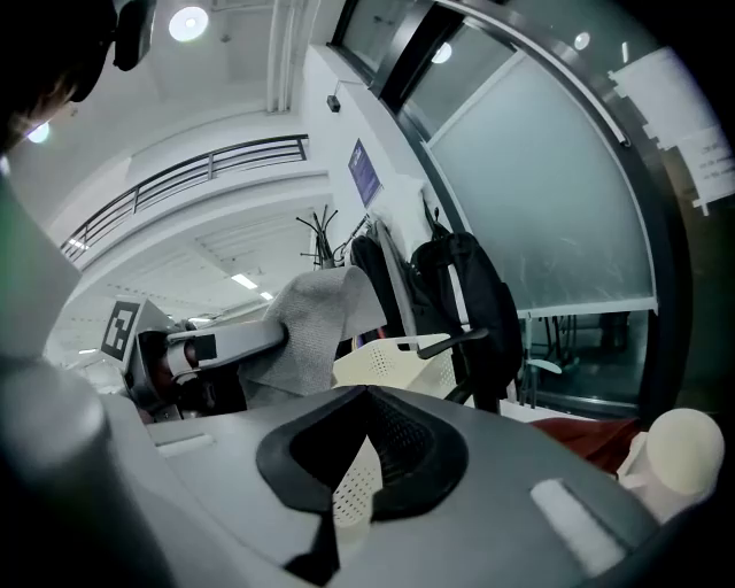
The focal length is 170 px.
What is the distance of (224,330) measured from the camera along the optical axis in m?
0.12

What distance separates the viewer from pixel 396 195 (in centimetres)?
73.9

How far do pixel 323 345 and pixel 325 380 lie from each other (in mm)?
32

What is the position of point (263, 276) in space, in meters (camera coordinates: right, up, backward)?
(-2.610, 0.553, -3.986)

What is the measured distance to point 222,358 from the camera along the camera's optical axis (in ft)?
0.37

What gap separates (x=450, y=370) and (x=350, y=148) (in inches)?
63.56

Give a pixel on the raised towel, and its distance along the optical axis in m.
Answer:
[316,322], 0.154 m

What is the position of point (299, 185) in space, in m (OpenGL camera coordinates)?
(-0.771, 1.275, -1.694)

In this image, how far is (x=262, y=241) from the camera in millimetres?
2643

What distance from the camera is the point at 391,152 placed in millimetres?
880

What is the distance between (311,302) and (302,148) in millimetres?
2924

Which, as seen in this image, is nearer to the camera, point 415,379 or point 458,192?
point 415,379

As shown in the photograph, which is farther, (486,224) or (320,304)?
(486,224)

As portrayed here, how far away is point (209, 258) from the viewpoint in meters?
2.21

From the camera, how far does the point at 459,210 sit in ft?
3.10

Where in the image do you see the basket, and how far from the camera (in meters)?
[396, 357], 0.450 meters

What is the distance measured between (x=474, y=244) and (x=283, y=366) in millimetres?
591

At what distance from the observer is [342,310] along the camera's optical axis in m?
0.15

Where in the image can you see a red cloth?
(588, 439)

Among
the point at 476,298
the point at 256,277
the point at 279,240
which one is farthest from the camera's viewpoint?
the point at 256,277
